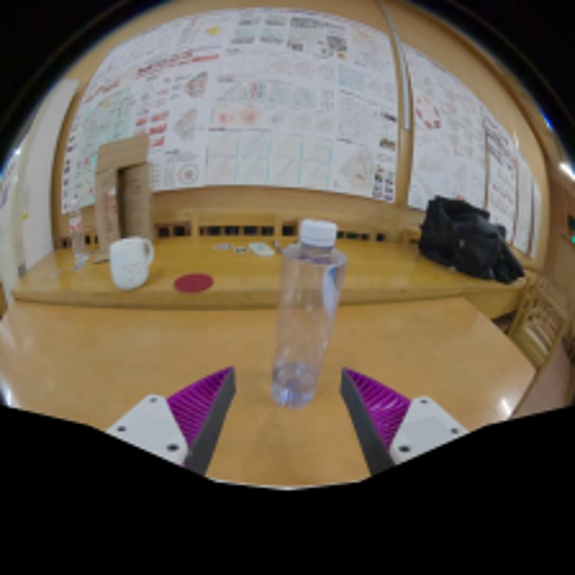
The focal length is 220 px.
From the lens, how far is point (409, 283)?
1.842 feet

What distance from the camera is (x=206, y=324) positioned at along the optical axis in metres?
0.413

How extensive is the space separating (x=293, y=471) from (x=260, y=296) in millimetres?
342

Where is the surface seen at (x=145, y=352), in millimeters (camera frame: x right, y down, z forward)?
(-246, 114, 317)

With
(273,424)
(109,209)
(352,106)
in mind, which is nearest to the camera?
(273,424)

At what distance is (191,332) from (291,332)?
0.250 metres

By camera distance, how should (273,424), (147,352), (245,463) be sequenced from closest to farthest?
(245,463) < (273,424) < (147,352)

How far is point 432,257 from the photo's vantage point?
795mm

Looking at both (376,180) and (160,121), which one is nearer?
(160,121)

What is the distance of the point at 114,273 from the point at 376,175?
3.321 feet

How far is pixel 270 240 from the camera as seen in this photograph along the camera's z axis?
798 mm

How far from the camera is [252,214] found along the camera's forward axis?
0.852 metres

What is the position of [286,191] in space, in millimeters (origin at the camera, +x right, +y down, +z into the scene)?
(-6, -381, 842)

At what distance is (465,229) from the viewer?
24.77 inches

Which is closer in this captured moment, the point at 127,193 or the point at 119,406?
the point at 119,406

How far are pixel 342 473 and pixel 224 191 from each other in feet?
2.962

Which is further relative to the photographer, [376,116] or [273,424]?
[376,116]

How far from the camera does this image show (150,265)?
0.525 m

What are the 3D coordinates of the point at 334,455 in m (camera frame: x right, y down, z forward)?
(0.056, 0.202, 0.206)

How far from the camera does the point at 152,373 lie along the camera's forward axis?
284 mm

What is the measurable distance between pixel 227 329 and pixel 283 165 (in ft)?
2.202

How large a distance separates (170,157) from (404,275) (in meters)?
0.929

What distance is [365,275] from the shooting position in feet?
1.879
